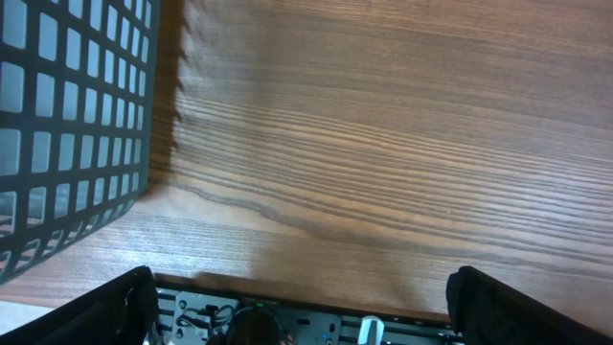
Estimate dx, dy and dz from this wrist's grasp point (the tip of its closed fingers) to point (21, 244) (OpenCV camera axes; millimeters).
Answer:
(-180, 12, 99)

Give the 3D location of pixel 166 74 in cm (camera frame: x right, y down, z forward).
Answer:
(-17.3, -12.1, 37.9)

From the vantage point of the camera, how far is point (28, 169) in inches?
7.53

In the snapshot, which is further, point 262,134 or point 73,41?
point 262,134

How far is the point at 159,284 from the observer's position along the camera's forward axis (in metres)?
0.394

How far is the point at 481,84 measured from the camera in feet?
1.231

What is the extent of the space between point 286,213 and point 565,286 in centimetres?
36.3

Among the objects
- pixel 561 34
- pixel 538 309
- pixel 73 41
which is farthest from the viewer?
pixel 561 34

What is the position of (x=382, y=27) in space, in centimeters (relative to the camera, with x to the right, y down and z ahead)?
(9.0, -17.5, 37.3)

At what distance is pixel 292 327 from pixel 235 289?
8.9 cm

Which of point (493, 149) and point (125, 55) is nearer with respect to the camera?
point (125, 55)

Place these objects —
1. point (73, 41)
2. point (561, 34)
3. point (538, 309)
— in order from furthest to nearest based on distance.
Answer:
point (561, 34)
point (73, 41)
point (538, 309)

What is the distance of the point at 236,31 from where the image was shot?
37.5cm

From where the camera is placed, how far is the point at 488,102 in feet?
1.234

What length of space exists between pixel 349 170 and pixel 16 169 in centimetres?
30.0

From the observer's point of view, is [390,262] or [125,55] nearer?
[125,55]

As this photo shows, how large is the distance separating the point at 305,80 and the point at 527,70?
0.886 ft

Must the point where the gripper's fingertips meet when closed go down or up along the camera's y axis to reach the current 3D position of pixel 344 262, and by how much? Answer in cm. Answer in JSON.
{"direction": "down", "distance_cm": 7.8}

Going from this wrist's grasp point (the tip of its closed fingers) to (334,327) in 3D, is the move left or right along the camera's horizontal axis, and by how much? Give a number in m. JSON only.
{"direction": "right", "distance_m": 0.033}

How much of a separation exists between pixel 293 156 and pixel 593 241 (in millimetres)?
389

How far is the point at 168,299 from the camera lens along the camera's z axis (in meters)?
0.375

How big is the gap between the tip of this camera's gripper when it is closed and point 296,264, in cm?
30.7

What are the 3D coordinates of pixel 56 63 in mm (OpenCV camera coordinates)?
(-167, -72, 203)

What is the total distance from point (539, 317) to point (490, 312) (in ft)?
0.063

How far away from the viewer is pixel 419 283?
1.280 feet

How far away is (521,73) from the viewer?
374mm

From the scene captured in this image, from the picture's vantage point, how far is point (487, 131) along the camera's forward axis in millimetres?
378
